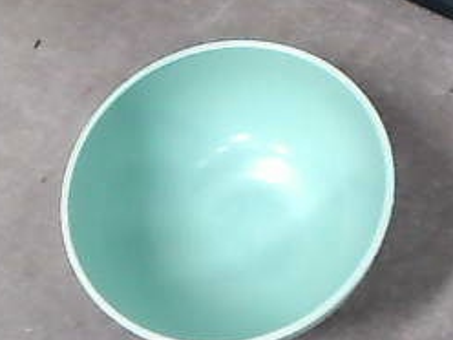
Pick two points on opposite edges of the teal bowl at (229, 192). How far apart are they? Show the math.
Real size ~ 12.5 cm
Edge pixels: (63, 196), (393, 196)
Size in the image = 393 - 63 = 330 px
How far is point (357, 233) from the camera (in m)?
0.304
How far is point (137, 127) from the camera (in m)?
0.342
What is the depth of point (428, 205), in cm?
32.2
